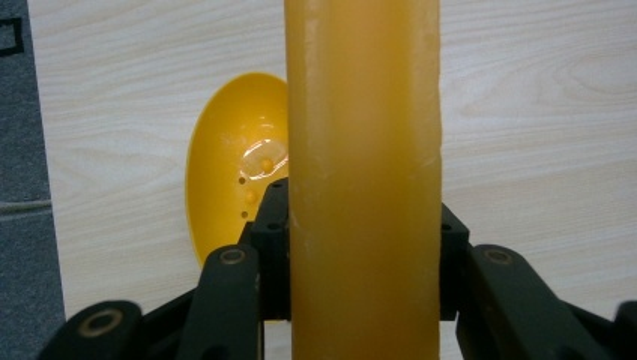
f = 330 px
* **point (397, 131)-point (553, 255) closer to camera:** point (397, 131)
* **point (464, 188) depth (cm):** 23
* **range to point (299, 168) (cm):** 7
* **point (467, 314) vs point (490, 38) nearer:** point (467, 314)
